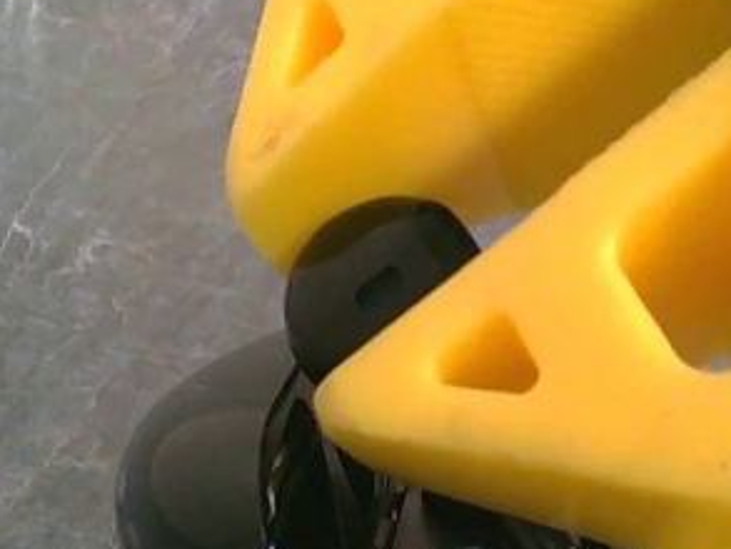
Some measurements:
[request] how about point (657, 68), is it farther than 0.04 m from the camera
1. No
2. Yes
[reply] 2
